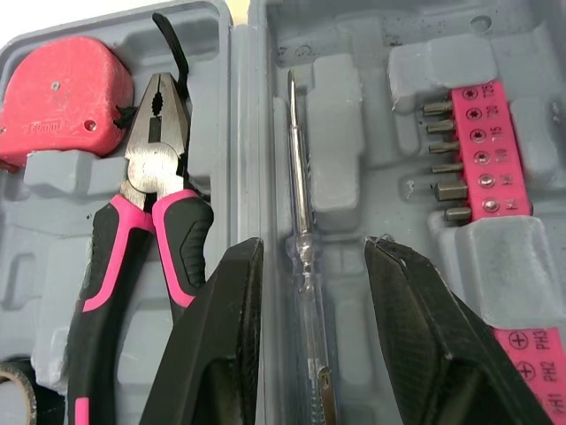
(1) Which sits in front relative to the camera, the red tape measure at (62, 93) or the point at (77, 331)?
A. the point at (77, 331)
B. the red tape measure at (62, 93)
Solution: A. the point at (77, 331)
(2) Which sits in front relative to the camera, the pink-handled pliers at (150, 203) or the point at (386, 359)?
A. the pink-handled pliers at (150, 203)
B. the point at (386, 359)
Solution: B. the point at (386, 359)
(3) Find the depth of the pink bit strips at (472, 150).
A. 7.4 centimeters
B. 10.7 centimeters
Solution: B. 10.7 centimeters
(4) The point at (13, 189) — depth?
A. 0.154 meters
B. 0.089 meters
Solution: A. 0.154 meters
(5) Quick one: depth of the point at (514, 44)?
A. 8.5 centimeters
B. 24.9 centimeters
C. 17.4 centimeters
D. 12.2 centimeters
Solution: D. 12.2 centimeters
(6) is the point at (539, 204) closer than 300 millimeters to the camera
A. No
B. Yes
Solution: B. Yes
